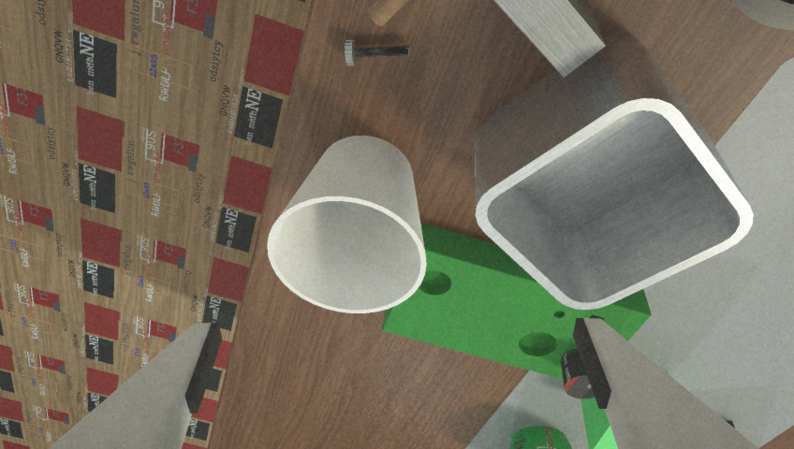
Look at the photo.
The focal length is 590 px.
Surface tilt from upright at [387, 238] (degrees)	10
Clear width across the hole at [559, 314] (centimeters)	0.8
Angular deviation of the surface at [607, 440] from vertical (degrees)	89
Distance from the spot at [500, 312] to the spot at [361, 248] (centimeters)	11.4
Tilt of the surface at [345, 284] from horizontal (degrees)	80
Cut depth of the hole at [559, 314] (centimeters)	0.4
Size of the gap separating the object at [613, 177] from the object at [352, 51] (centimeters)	6.2
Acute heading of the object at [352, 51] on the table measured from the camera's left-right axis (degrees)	4
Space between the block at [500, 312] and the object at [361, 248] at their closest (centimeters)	1.7
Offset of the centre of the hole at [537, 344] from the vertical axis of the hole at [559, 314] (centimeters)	3.6
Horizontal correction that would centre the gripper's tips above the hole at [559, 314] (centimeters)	22.3
